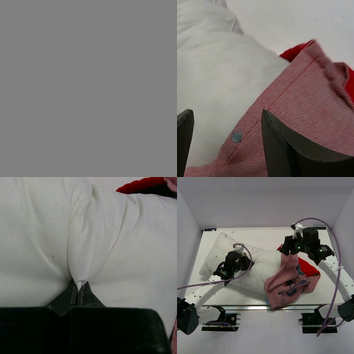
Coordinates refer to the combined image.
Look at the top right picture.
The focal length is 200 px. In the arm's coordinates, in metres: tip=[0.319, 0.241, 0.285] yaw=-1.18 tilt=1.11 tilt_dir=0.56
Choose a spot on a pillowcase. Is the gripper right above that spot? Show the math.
Pillowcase: pixel (302, 104)
Spot straight below the gripper: (246, 118)
Gap right in the picture: about 0.054 m
Gap up in the picture: about 0.015 m
Picture right, in the arm's axes = (cos(yaw), sin(yaw)) = (cos(-1.18), sin(-1.18)) = (0.381, -0.925)
Picture up, in the arm's axes = (-sin(yaw), cos(yaw)) = (0.925, 0.381)
Move = gap right * picture right + gap up * picture up = 0.054 * (0.381, -0.925) + 0.015 * (0.925, 0.381) = (0.034, -0.044) m
Goal = tip + move = (0.319, 0.241) + (0.034, -0.044) = (0.353, 0.197) m
Length of the move = sqrt(0.034^2 + (-0.044)^2) = 0.056 m
Lined up (within 0.02 m)? 0.056 >= 0.02, so no
